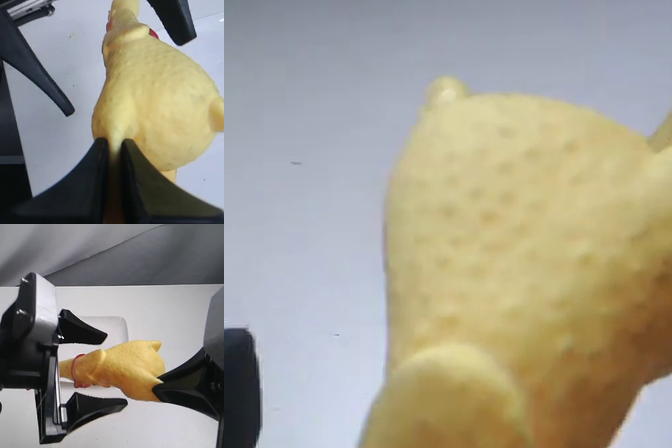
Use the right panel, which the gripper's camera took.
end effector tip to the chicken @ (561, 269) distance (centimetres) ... 3
